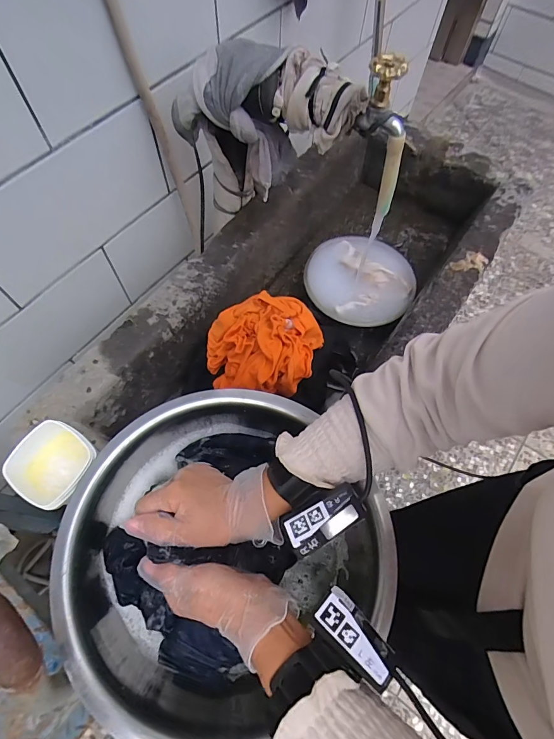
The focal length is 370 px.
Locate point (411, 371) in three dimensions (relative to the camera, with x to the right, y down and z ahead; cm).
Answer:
(10.8, 0.2, 30.6)

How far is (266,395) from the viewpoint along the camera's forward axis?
1.673 feet

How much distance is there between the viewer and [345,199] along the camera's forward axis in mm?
1018

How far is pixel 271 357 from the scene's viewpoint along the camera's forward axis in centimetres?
60.5

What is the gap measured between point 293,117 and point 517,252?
64.01 inches

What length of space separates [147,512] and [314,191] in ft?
2.67

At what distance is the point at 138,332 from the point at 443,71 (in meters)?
2.20

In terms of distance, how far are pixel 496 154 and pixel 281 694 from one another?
250.3cm

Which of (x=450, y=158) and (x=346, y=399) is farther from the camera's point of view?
(x=450, y=158)

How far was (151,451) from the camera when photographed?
0.54 m

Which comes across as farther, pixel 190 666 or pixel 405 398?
pixel 190 666

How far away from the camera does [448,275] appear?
781 mm

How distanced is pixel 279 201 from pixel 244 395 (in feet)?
1.68

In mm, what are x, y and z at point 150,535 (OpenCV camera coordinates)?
(-113, 148, 325)

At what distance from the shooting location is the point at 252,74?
53.7 centimetres

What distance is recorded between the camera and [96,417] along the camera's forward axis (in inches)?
24.84

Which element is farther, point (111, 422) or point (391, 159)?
point (111, 422)

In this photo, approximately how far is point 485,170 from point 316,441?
0.92m

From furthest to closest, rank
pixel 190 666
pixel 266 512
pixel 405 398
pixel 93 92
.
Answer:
pixel 93 92 → pixel 190 666 → pixel 266 512 → pixel 405 398

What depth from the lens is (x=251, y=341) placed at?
0.61 meters

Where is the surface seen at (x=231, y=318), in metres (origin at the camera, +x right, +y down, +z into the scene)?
(-0.082, -0.089, 0.663)

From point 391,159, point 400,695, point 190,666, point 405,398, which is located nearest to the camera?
point 405,398

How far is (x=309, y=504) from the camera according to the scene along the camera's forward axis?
32.3 cm
